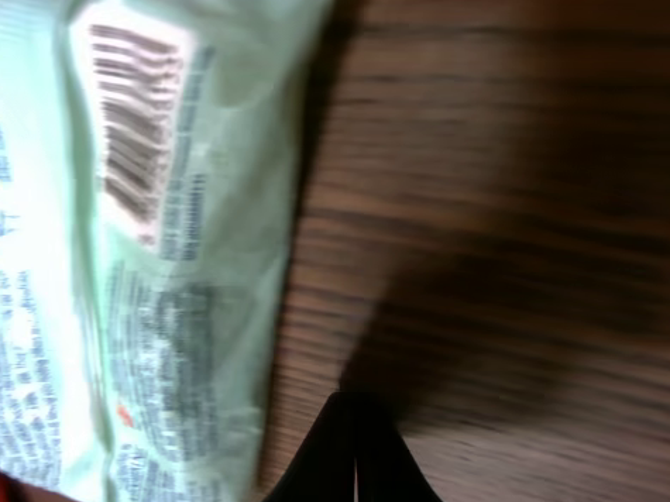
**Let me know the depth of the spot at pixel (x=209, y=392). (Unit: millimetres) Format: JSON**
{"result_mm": 92}

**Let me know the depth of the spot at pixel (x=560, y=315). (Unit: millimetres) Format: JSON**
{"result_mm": 70}

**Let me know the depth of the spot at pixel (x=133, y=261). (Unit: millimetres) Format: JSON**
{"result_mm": 81}

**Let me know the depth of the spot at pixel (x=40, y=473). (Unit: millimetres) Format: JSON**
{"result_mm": 115}

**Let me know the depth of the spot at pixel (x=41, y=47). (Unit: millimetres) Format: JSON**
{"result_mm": 75}

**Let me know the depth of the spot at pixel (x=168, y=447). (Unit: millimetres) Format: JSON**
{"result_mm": 96}

